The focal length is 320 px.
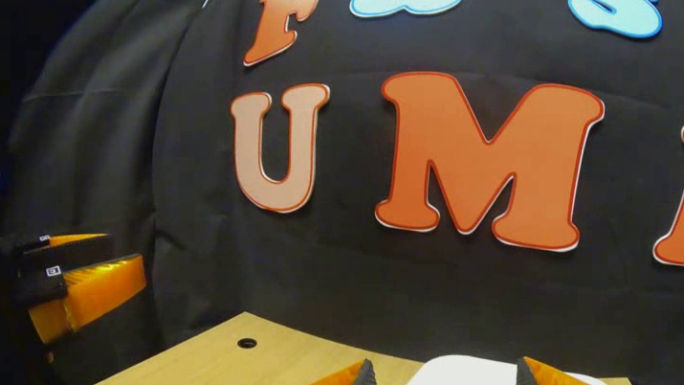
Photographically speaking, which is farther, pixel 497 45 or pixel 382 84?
pixel 382 84

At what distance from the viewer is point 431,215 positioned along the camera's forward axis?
481 millimetres

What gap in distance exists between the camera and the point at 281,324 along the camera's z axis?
2.529 ft

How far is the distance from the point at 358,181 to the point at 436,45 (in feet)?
0.948

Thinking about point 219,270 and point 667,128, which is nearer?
point 667,128

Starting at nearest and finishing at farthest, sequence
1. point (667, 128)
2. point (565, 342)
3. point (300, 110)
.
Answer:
point (667, 128) → point (565, 342) → point (300, 110)

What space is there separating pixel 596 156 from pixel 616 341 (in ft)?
1.247

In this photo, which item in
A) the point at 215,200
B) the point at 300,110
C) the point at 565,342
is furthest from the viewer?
the point at 215,200

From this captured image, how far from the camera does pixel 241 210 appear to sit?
0.743 meters

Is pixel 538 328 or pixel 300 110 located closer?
pixel 538 328

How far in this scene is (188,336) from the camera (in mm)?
835

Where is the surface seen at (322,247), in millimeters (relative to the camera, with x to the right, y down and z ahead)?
(-39, 120, 618)

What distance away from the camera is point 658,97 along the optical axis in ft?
0.881

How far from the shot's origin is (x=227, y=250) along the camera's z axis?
32.21 inches

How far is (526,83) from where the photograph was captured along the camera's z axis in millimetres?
378

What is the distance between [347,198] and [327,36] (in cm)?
35.9

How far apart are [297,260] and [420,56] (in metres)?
0.504

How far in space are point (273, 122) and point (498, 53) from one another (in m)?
0.444

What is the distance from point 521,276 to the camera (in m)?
0.420

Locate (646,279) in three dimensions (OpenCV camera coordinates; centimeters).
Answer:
(47.2, 13.1, 30.6)

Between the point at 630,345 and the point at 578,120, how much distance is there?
46.7 centimetres

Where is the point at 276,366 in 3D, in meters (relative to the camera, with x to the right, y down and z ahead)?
(-0.173, 0.414, 0.595)

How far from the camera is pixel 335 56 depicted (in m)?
0.540
